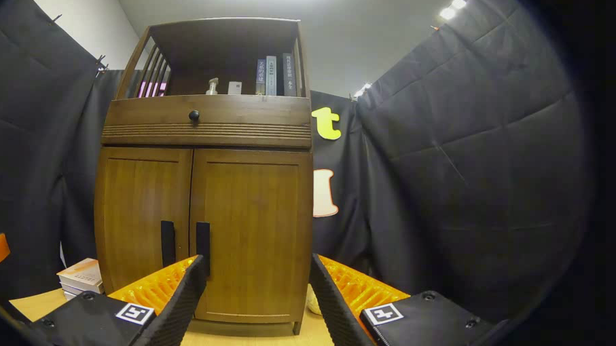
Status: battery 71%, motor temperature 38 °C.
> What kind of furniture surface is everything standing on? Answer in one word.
Table
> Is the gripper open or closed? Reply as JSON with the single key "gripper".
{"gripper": "open"}
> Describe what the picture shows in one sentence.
A brown wooden cabinet with two doors, a drawer and an open top shelf holding books stands in front of dark curtains, with a gripper's orange-padded fingers in the foreground.
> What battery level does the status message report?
The battery level is 71%.
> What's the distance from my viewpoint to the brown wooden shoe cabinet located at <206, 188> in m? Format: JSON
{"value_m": 0.443}
